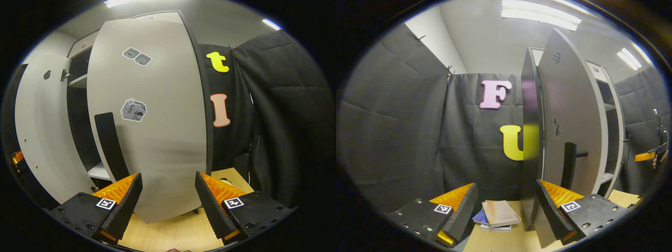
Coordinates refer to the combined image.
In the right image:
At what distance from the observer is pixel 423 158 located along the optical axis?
1.959ft

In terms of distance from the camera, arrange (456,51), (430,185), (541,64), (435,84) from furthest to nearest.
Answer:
1. (456,51)
2. (435,84)
3. (430,185)
4. (541,64)

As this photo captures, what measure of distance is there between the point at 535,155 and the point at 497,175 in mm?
552

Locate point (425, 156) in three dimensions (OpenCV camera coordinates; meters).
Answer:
(-0.559, 0.242, 0.621)

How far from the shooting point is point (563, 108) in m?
0.26

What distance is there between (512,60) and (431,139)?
6.964ft

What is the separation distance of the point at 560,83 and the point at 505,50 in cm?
197.0

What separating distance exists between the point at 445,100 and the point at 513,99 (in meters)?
0.62

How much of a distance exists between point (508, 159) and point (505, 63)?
2118 millimetres

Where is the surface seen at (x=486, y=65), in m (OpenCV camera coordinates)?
(-0.362, -1.480, 2.033)

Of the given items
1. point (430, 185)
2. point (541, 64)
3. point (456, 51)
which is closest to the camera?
point (541, 64)

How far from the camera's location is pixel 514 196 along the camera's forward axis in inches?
30.51

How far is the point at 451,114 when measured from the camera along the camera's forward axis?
34.48 inches

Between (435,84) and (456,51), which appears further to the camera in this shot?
(456,51)

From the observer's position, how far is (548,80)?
1.070 feet

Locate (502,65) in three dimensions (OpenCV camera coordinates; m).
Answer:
(-0.013, -1.466, 2.068)

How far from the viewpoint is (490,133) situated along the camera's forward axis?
88.2 centimetres

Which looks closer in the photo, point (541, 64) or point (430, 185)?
point (541, 64)

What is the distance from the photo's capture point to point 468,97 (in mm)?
925

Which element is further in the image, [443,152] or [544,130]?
[443,152]

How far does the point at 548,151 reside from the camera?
334 mm

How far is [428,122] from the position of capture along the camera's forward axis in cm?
69.9

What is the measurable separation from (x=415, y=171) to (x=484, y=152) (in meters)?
0.56
